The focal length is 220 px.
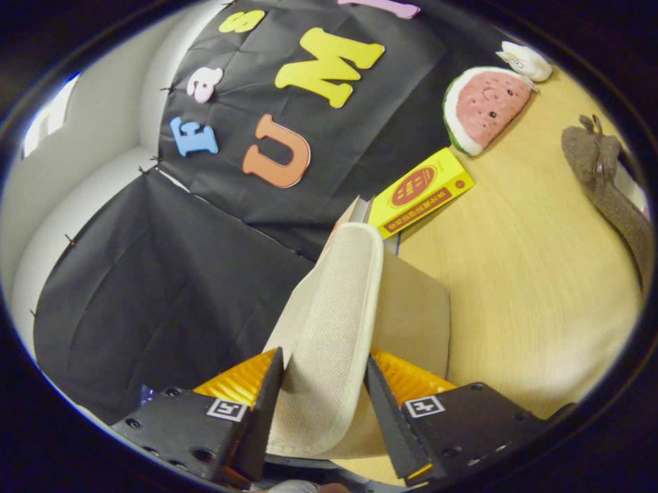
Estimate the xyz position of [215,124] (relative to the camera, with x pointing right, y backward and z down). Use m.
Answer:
(-0.516, -0.756, -0.647)

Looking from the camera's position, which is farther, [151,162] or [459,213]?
[151,162]

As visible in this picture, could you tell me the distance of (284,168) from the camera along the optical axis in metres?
0.864

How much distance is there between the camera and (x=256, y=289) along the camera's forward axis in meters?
1.007

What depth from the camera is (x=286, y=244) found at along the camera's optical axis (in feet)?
3.813

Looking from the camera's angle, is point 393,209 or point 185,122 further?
point 185,122

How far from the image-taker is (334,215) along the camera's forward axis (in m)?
0.964

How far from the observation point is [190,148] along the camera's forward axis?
87.8 cm

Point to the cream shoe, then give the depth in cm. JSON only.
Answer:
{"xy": [330, 329], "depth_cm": 13.0}

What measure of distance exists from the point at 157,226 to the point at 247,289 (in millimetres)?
639

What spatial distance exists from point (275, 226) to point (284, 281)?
12.68 inches

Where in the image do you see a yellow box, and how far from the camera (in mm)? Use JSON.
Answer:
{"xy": [422, 192], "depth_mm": 424}

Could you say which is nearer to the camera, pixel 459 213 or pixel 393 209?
pixel 459 213

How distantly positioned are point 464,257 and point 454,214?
13.0 centimetres

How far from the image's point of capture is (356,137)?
68.8 centimetres

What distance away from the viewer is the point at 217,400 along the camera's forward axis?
2.38 inches

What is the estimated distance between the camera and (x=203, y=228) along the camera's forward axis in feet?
3.354

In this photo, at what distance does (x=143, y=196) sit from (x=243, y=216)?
688 mm

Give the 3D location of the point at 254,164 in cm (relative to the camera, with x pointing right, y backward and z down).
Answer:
(-33.0, -88.4, -42.1)
